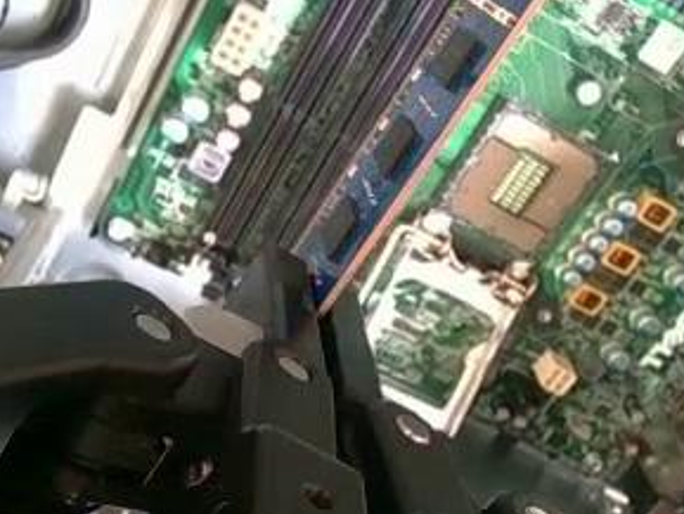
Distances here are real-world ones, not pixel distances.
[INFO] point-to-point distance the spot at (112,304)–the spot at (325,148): 207 mm
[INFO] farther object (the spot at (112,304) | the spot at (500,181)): the spot at (500,181)
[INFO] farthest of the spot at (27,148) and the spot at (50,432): the spot at (27,148)
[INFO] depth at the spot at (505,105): 311 mm
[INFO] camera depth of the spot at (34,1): 306 mm
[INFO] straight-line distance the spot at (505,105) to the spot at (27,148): 163 mm
